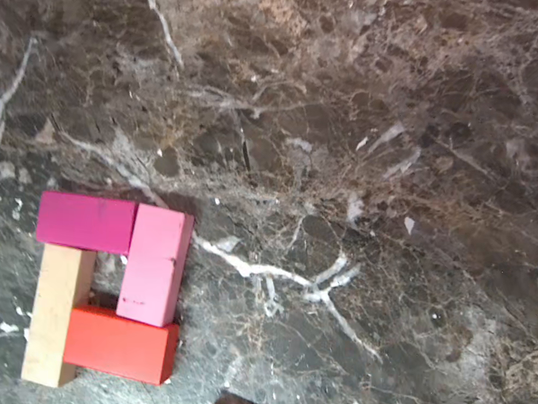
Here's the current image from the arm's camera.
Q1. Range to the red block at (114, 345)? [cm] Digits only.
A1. 20.7

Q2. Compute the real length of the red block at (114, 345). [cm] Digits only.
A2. 6.3

